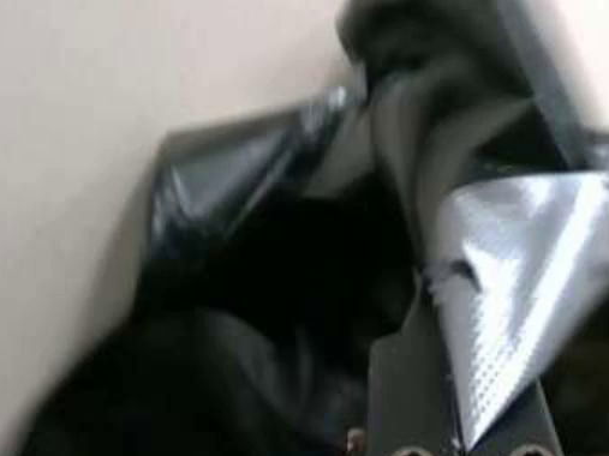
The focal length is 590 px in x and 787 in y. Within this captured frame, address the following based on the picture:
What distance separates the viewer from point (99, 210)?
355mm

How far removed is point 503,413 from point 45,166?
298 mm

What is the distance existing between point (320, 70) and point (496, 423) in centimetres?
31.2

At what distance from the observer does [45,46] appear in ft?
1.141

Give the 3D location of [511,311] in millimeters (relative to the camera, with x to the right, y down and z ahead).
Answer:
(46, 14, 125)

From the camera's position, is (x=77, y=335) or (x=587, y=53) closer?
(x=77, y=335)

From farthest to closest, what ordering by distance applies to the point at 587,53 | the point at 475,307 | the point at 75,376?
1. the point at 587,53
2. the point at 75,376
3. the point at 475,307

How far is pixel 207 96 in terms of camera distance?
37.9 centimetres

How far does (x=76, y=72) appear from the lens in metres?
0.353

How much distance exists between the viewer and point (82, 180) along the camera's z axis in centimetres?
35.3

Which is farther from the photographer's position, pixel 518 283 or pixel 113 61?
pixel 113 61

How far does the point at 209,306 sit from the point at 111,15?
14.1 centimetres

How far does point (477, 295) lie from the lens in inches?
5.04

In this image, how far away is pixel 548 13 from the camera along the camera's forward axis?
19.19 inches

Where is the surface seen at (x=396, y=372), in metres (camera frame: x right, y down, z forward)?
(0.022, 0.025, 0.133)

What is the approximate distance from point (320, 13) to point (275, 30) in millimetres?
33

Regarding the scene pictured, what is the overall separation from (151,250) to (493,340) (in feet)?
0.720

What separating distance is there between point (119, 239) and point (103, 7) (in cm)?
9.8

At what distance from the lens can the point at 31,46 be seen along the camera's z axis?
346mm

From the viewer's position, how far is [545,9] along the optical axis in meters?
0.487

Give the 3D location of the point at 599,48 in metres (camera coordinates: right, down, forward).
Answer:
(0.269, -0.123, 0.514)

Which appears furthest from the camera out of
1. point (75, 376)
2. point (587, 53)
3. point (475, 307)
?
point (587, 53)
